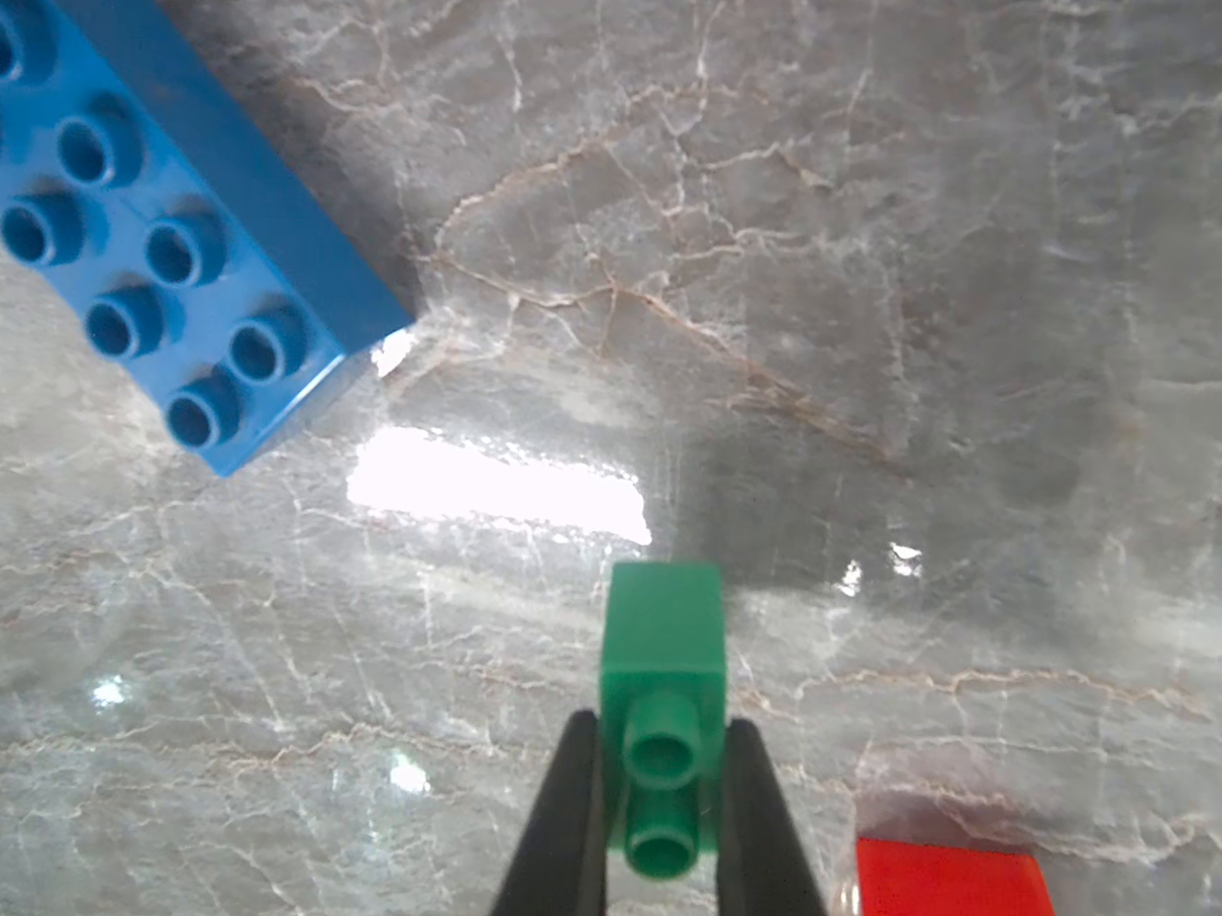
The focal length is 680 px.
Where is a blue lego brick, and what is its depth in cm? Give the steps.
Pixel: (125, 176)
Opposite edges: (50, 284), (244, 114)
Size in the image = √((244 - 50)² + (284 - 114)²) = 258 px
Real size ≈ 3.7 cm
Distance = focal length × real size / size in the image = 680 × 3.7 / 258 = 9.8 cm
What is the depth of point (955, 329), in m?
0.10
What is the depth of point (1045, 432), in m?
0.10
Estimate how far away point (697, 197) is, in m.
0.10
